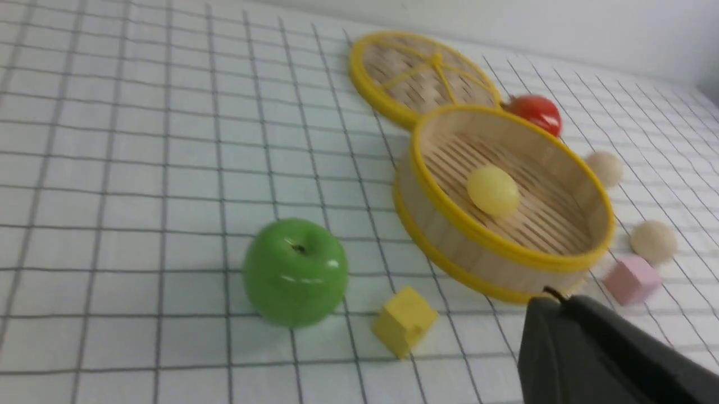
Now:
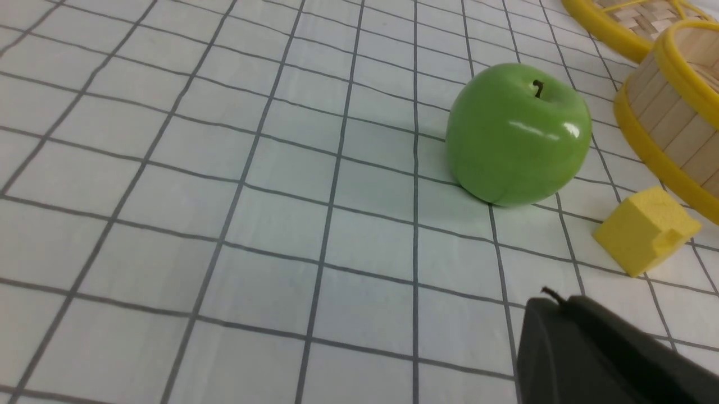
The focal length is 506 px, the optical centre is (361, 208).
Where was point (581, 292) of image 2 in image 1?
[359, 382]
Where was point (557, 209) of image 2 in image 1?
[345, 312]
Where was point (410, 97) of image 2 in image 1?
[218, 232]
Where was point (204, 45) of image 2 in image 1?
[23, 229]
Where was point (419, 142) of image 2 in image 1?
[230, 280]
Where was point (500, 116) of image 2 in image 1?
[277, 278]
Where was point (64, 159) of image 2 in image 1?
out of view
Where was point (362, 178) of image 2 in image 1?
[182, 333]
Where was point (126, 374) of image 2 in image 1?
out of view
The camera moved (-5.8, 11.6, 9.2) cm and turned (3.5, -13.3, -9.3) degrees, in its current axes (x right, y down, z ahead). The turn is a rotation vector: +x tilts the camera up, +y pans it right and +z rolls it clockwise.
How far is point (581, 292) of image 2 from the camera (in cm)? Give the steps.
Match in image 1: (359, 382)
Lens distortion: small
Without the rotation = (359, 382) rotated by (-3.5, 13.3, 9.3) degrees = (447, 428)
Parallax in y = 428 - 292 = 136 px
Pixels from centre = 428 - 208 = 220 px
Depth = (focal length * move down - pixels from centre * move ahead) / parallax = (506 * 11.6 - 220 * 9.2) / 136 = (5869.6 - 2024) / 136 = 3845.6 / 136 = 28.3 cm
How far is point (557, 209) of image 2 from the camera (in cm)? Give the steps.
Match in image 1: (345, 312)
Lens distortion: small
Without the rotation = (345, 312) rotated by (-3.5, 13.3, 9.3) degrees = (444, 352)
Parallax in y = 352 - 209 = 143 px
Pixels from centre = 352 - 208 = 144 px
Depth = (focal length * move down - pixels from centre * move ahead) / parallax = (506 * 11.6 - 144 * 9.2) / 143 = (5869.6 - 1324.8) / 143 = 4544.8 / 143 = 31.8 cm
